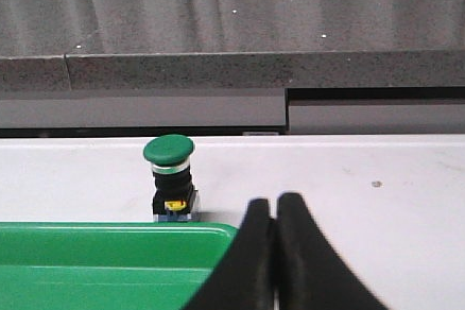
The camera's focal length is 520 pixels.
<question>Still short of the green tray at (24, 290) after the jaws advance 26 cm straight ahead? True or false?</question>
<answer>False</answer>
<question>Aligning with the green tray at (24, 290). Lateral correction? Vertical correction in cm?</question>
<answer>left by 17.8, then down by 19.0</answer>
<question>Could you work out how far sideways the hand must move to line up with the green button at (169, 150) in cm?</question>
<answer>left by 8.1</answer>
<question>Give the along-axis distance from the fingertip plane to the green button at (169, 150). Give it in cm. Digits only.</question>
<answer>25.3</answer>
